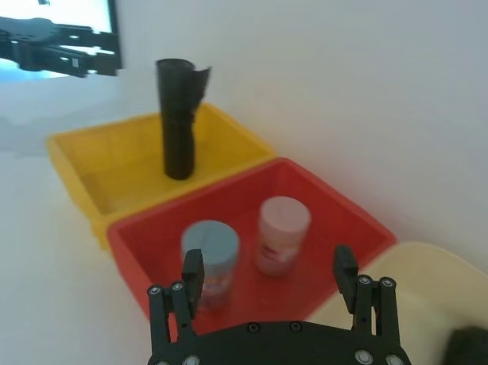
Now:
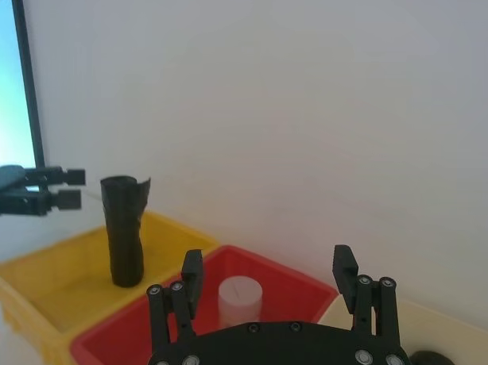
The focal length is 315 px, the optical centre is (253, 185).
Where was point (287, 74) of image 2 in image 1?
out of view
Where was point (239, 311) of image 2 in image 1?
[279, 235]
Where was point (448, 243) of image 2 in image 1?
out of view
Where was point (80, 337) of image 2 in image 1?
[117, 224]
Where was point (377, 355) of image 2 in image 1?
on the gripper
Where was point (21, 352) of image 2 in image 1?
[76, 218]
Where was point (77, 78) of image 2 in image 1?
out of view
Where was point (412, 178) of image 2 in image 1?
out of view
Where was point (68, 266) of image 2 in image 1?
[124, 147]
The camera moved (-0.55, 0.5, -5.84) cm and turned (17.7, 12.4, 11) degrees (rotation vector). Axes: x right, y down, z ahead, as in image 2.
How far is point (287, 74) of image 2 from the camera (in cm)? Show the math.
Same point in image 1: out of view, so can't triangulate
Depth by eye ≈ 42.4 cm
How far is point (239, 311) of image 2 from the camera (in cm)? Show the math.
Same point in image 1: (279, 235)
Lens distortion: small
Corrected for the turn = (279, 235) rotated by (-17.7, -12.4, -11) degrees = (230, 344)
Disparity in y = 344 - 311 = 33 px
Pixels from centre = 344 - 185 = 159 px
Depth = (focal length · move down - pixels from centre · move ahead) / disparity = (315 · 0.5 - 159 · (-5.84)) / 33 = (157.5 - (-928.56)) / 33 = 1086.06 / 33 = 32.9 cm
